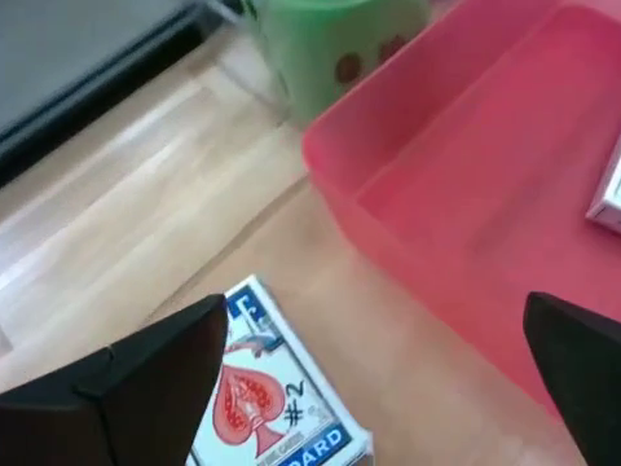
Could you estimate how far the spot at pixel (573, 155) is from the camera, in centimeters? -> Depth: 22.6 centimeters.
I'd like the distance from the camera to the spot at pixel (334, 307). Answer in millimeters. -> Maybe 212 millimeters.
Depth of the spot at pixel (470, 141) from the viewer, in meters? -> Roughly 0.240 meters from the viewpoint.
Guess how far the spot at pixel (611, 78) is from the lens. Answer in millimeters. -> 244 millimeters or so.
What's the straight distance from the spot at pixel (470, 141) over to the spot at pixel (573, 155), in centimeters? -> They're about 5.8 centimeters apart.
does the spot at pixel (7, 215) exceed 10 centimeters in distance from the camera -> yes
